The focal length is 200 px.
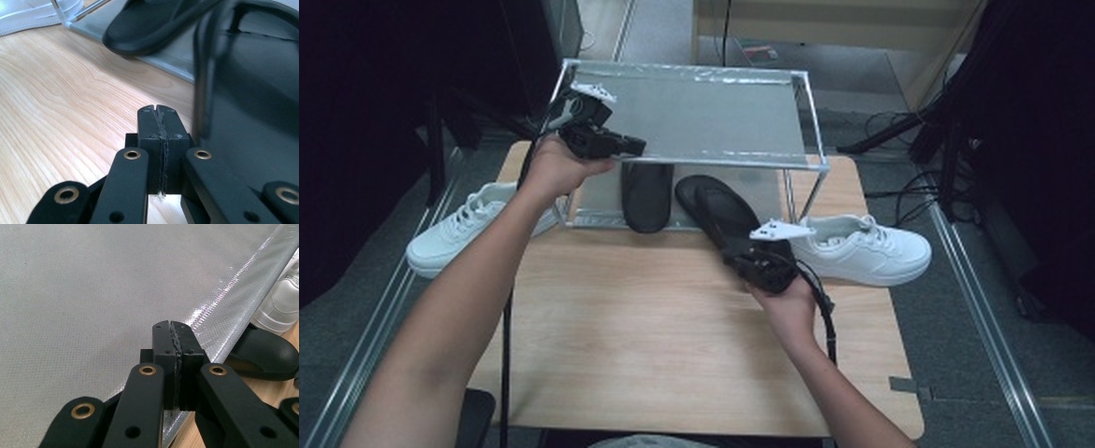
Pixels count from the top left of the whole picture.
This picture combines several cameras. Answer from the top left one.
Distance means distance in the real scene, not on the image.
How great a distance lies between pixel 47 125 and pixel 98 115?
60mm

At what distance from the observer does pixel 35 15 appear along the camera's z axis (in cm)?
35.5

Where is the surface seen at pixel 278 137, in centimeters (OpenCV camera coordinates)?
(10.7, 2.1, 17.3)

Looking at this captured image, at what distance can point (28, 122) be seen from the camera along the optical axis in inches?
9.13

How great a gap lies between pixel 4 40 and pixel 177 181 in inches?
17.33

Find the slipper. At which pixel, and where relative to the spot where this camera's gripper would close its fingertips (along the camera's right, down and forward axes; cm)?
(267, 102), offset (10.7, -1.6, 8.2)

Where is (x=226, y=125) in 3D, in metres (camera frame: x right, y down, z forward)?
(0.068, 0.012, 0.184)

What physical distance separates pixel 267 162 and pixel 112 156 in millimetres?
129

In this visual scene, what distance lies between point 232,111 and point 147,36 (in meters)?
0.13

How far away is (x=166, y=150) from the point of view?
0.246ft

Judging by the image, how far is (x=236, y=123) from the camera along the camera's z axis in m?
0.18

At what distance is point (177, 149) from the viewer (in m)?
0.07

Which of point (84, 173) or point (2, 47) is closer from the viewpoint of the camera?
point (84, 173)

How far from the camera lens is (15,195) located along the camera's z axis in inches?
7.05

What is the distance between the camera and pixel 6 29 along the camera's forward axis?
37.3cm

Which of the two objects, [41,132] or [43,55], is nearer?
[41,132]

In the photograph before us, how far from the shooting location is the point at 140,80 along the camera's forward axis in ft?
0.81

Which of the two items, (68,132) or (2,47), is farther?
(2,47)
